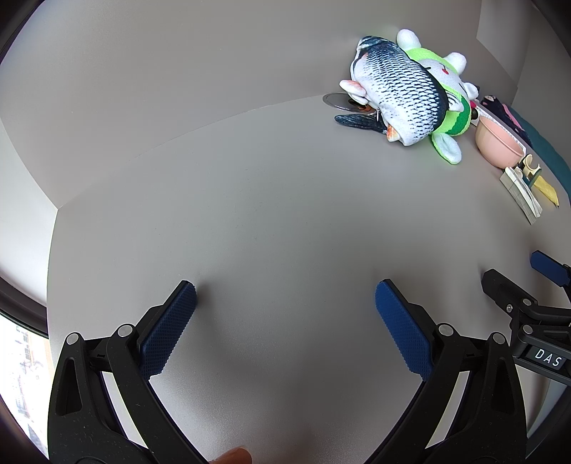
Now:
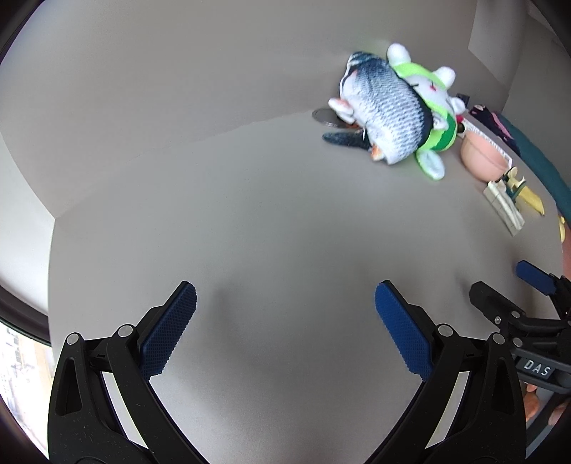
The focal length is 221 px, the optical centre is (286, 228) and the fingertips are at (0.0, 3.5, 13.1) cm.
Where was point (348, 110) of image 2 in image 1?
[360, 92]
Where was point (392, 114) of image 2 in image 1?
[406, 94]
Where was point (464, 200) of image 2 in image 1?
[480, 186]
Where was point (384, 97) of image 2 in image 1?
[397, 78]
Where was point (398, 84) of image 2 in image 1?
[411, 65]
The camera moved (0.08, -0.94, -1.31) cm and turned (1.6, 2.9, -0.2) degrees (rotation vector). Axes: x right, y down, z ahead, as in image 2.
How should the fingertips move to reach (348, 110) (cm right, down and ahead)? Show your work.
Match in image 1: (360, 92)
Lens distortion: too large to triangulate
Depth by eye ≈ 22.6 cm
Right of the camera ≈ 7.2 cm
Down from the camera ≈ -13.8 cm
From the fingertips = (right, down, depth) - fingertips = (7.2, -13.8, 22.6) - (0.0, 3.5, 13.1) = (7.2, -17.3, 9.5) cm
Is that point where the fingertips would close? no
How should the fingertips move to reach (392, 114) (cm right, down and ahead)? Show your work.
Match in image 1: (406, 94)
Lens distortion: too large to triangulate
Depth by eye ≈ 19.2 cm
Right of the camera ≈ 11.2 cm
Down from the camera ≈ -12.0 cm
From the fingertips = (right, down, depth) - fingertips = (11.2, -12.0, 19.2) - (0.0, 3.5, 13.1) = (11.2, -15.5, 6.1) cm
Is that point where the fingertips would close? no
